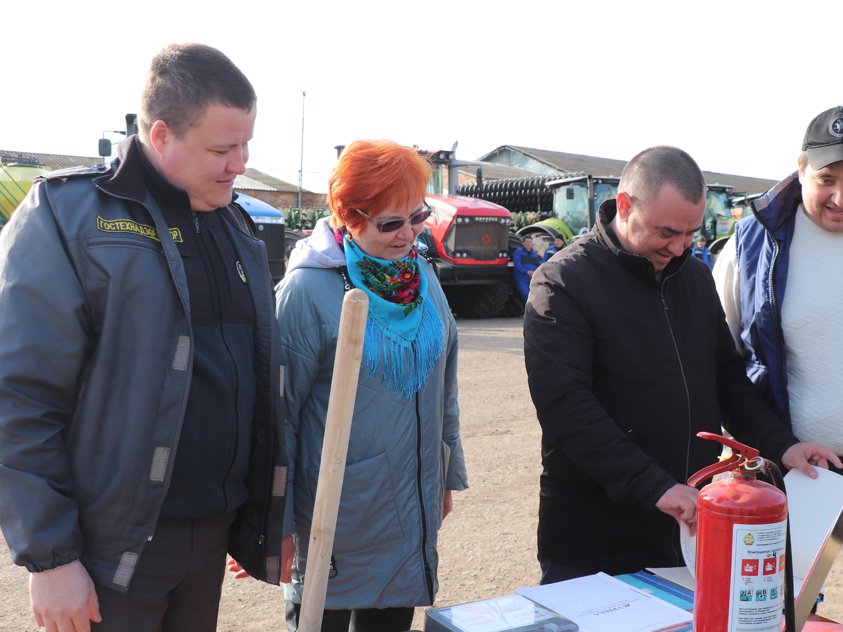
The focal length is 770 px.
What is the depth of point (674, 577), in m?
1.76
